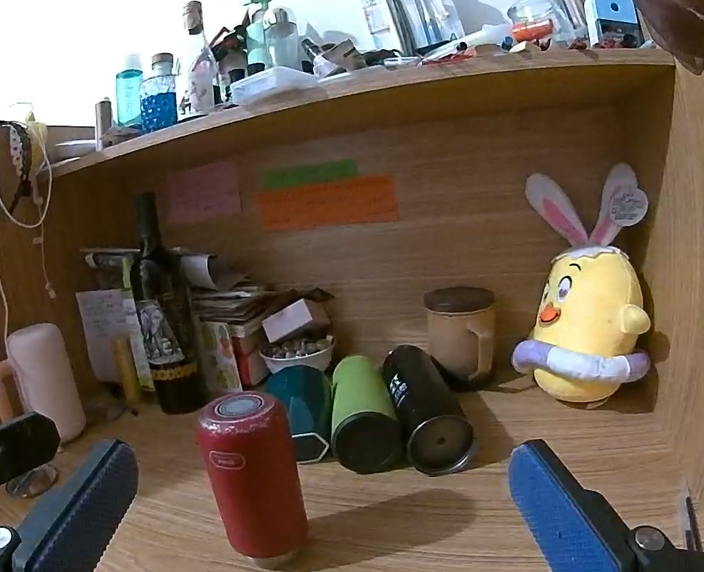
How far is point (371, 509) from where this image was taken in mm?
336

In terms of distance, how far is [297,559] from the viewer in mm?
281

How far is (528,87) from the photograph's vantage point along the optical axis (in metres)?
0.39

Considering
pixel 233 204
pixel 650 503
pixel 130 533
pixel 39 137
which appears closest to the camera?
pixel 650 503

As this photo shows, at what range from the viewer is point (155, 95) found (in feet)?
1.53

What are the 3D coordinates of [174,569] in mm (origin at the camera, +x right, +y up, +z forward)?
(-134, -217, 267)

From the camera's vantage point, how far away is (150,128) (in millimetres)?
475

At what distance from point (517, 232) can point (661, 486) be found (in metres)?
0.37

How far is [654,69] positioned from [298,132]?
0.41 metres

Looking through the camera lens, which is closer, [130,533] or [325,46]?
[130,533]

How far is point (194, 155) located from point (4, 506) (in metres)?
0.52

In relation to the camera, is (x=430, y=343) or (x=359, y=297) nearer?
(x=430, y=343)

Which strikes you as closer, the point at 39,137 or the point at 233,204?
the point at 39,137

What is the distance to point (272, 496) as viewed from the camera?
0.837 feet

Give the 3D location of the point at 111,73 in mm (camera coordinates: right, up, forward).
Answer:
(-460, 430, 702)

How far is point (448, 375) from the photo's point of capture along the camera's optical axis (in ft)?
1.75

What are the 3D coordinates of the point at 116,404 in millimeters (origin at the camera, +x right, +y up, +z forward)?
(-359, -177, 588)

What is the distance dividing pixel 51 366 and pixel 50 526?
19.85 inches

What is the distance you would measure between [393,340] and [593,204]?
13.72 inches

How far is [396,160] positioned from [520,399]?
351 mm

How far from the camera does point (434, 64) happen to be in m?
0.34

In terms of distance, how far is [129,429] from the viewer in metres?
0.51

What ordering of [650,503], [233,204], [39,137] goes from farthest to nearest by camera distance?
[233,204], [39,137], [650,503]
